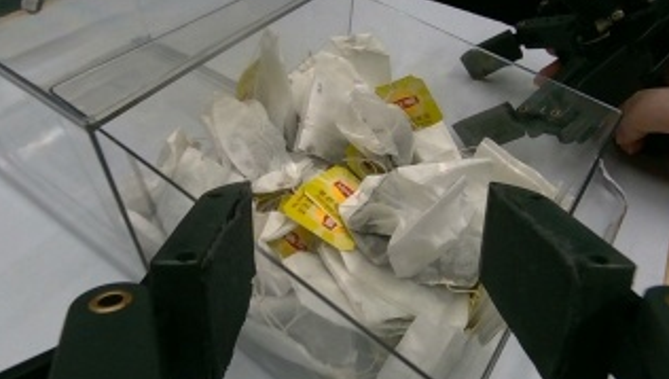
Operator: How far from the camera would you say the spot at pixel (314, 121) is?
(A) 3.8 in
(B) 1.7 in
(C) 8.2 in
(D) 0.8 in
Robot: C
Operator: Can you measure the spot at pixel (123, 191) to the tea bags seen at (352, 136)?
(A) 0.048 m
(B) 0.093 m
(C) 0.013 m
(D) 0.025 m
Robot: B
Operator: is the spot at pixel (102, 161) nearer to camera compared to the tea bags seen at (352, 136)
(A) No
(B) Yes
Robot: B
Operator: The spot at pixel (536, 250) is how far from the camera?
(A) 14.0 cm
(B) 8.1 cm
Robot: B
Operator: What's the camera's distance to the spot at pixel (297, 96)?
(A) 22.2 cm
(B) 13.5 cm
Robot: A
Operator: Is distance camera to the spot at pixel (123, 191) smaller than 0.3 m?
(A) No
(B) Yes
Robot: B
